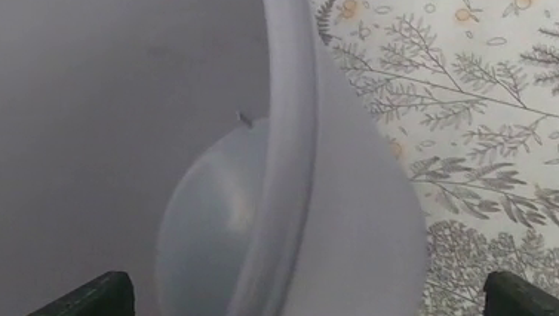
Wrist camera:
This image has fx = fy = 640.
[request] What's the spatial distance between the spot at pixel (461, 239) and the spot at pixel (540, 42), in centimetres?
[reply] 12.9
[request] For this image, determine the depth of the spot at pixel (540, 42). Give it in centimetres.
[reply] 38.1
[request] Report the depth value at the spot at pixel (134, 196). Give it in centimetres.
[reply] 35.2
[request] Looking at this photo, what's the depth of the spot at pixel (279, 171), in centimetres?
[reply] 12.9
